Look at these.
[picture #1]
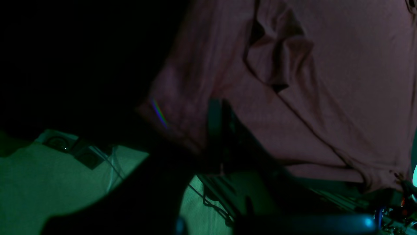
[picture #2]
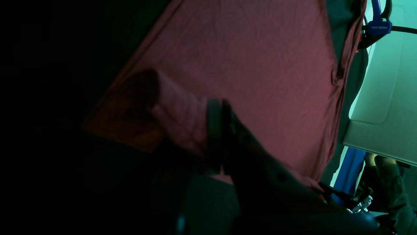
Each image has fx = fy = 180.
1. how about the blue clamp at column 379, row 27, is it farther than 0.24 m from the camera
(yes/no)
Yes
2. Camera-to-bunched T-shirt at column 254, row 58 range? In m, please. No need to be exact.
About 0.26 m
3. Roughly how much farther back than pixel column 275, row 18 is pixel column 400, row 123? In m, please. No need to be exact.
About 0.38 m
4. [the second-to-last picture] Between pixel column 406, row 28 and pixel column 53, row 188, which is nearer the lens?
Pixel column 406, row 28
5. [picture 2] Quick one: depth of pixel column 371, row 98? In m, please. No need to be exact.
About 0.72 m
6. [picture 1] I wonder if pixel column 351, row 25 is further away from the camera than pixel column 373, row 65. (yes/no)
No
